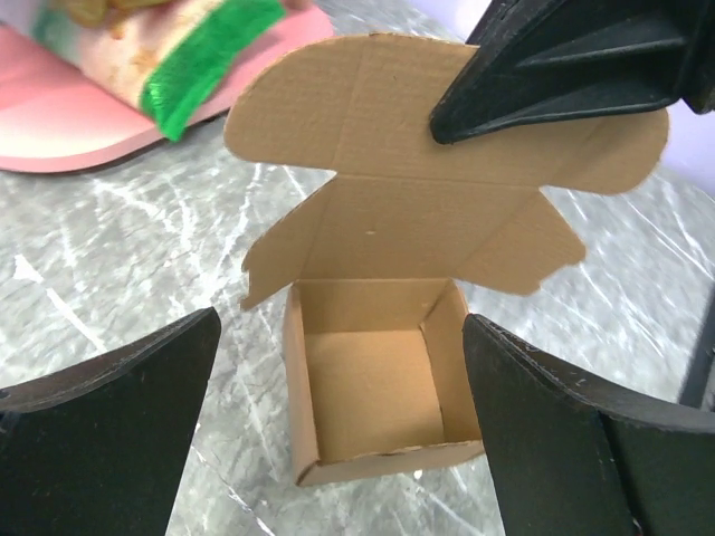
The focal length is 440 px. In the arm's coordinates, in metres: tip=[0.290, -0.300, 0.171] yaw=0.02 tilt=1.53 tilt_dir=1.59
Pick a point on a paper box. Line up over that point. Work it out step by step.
Paper box: pixel (416, 214)
Spot straight below the gripper: (307, 409)
Gap right in the image ≈ 0.036 m
Gap up in the image ≈ 0.070 m
Image right, in the arm's axes = (cos(yaw), sin(yaw)) = (cos(0.02), sin(0.02)) = (1.000, 0.020)
Image up, in the arm's axes = (-sin(yaw), cos(yaw)) = (-0.020, 1.000)
Move = gap right × image right + gap up × image up = 0.036 × (1.000, 0.020) + 0.070 × (-0.020, 1.000) = (0.035, 0.071) m
Target = tip + move = (0.290, -0.300) + (0.035, 0.071) = (0.325, -0.229) m
Length of the move = √(0.035² + 0.071²) = 0.079 m
Lined up already (within 0.02 m)? 0.079 ≥ 0.02, so no
